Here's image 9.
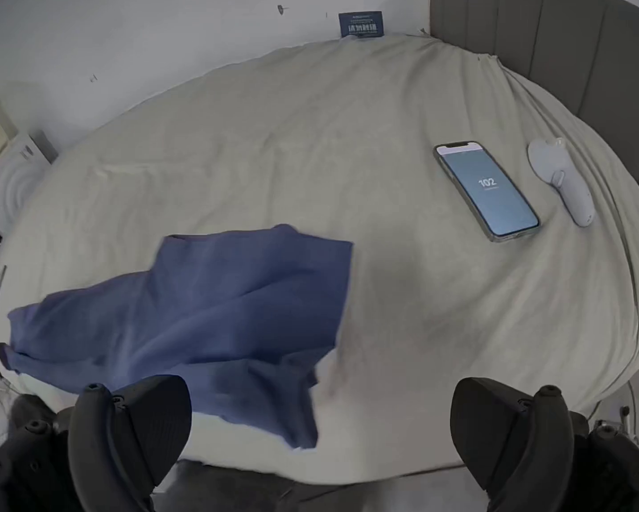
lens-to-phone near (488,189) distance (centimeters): 23.1
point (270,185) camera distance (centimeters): 28.8
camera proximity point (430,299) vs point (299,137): point (430,299)
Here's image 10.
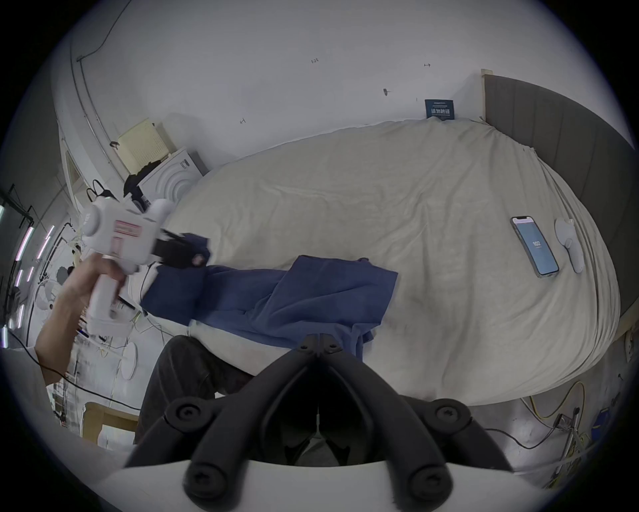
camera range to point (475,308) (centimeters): 20.6
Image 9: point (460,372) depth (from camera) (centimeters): 15.4
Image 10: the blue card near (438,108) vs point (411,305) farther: blue card near (438,108)
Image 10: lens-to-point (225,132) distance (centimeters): 116.4
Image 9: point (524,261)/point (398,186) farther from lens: point (398,186)
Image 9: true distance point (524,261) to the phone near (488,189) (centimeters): 9.1
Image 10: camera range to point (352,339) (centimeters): 20.9
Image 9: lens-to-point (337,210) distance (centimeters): 25.1
